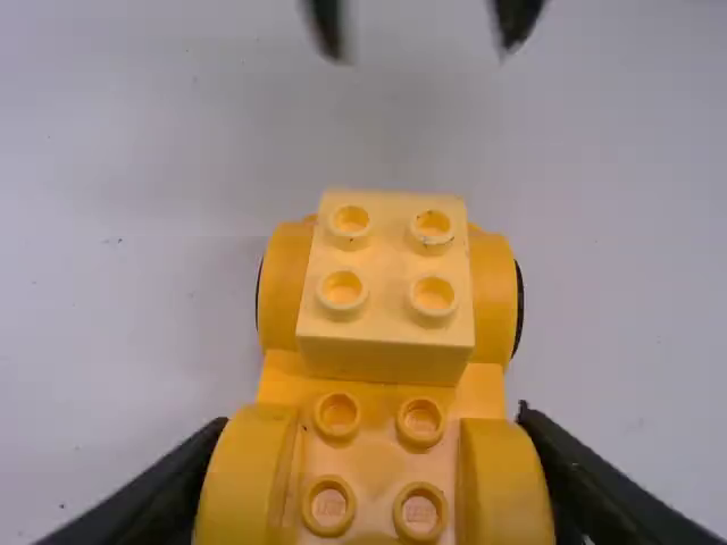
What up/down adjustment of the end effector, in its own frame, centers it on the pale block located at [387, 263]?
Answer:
Up: 3.7 cm.
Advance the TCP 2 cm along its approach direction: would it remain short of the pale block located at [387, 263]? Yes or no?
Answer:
No.
